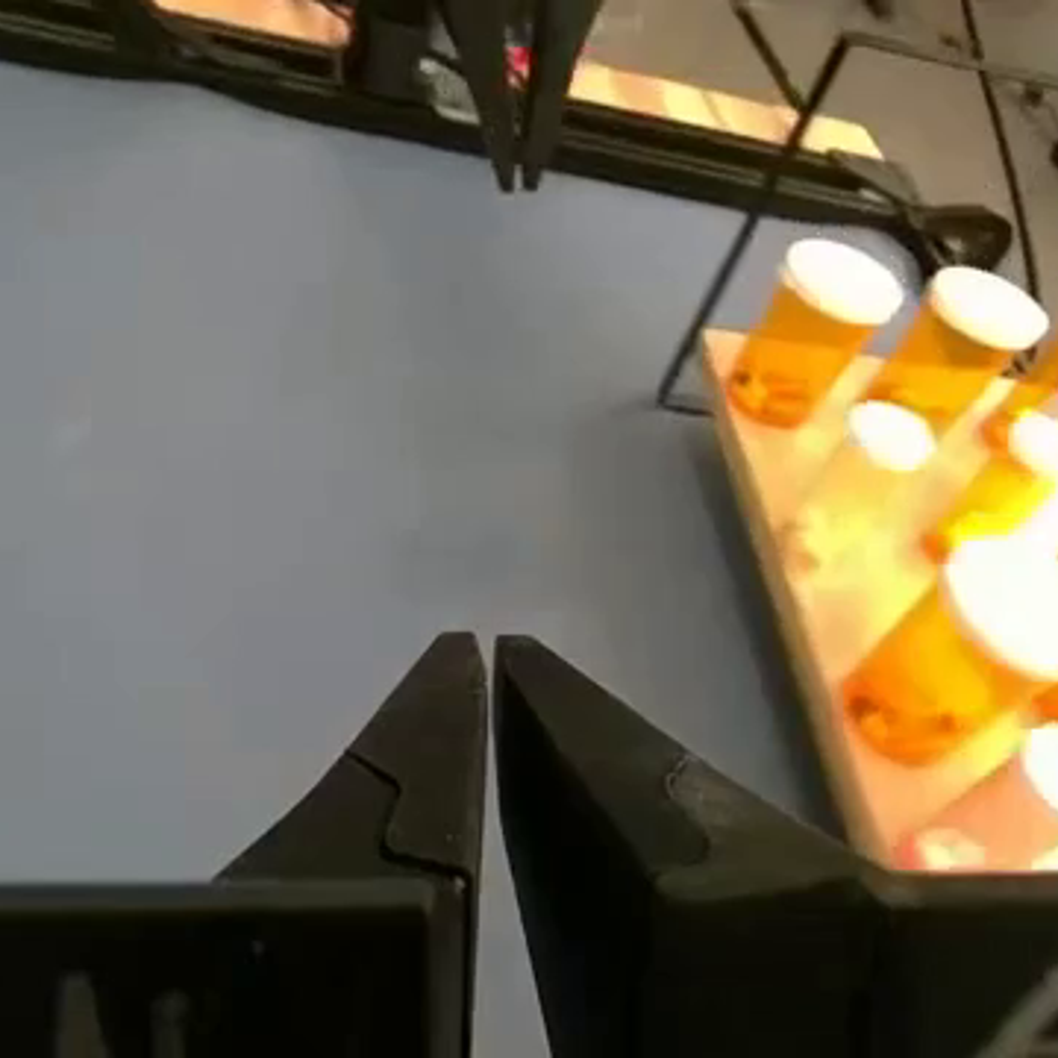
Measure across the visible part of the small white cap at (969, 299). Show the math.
Physical size ≈ 4.5 cm
Endpoints: (930, 280), (1038, 333)
Apparent size = √((1038 - 930)² + (333 - 280)²) = 120 px
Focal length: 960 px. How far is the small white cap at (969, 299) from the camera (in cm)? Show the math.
Distance from the camera = focal length · physical size / apparent size = 960 · 4.5 / 120 = 36.0 cm
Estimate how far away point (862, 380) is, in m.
0.428
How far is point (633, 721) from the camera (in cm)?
8.2
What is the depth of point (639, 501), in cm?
41.7
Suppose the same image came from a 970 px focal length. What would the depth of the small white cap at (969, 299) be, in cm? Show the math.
Distance from the camera = focal length · physical size / apparent size = 970 · 4.5 / 120 = 36.4 cm
